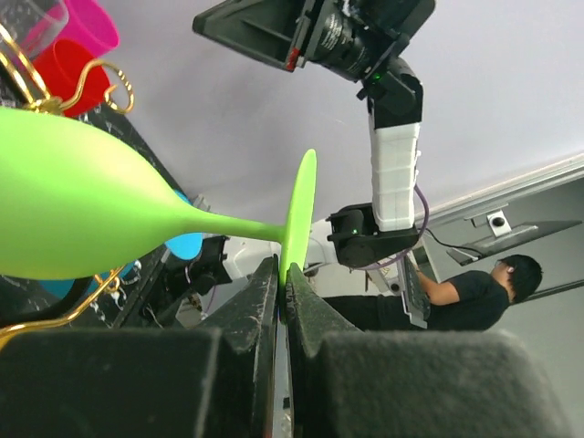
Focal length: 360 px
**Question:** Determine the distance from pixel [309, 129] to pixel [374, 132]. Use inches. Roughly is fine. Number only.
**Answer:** 14

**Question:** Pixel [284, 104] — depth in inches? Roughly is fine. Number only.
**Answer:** 30

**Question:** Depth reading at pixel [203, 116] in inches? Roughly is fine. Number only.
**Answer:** 31

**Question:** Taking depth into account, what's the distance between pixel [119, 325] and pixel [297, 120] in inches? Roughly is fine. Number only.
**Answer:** 21

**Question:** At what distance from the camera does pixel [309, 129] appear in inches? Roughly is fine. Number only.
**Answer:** 31

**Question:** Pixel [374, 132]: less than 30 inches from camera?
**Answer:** yes

